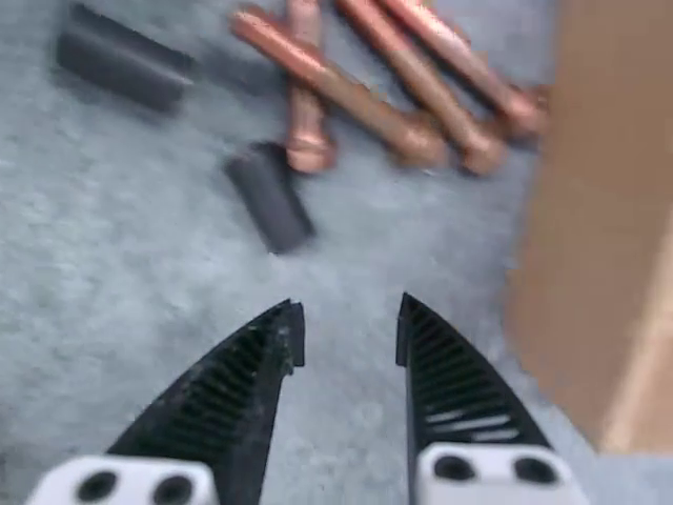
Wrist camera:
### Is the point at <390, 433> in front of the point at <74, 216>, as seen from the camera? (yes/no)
No

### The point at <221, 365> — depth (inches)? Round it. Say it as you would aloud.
Four inches

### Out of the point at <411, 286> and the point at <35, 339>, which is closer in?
The point at <35, 339>

